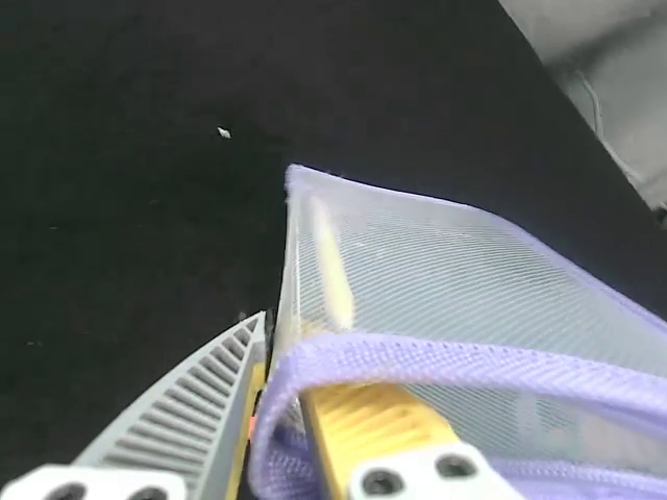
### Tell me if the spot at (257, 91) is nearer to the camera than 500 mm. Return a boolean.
True

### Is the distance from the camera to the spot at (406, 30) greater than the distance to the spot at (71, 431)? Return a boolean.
True

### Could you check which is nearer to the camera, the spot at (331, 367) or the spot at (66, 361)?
The spot at (331, 367) is the nearer one.

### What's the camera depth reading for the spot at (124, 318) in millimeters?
Around 249 mm.

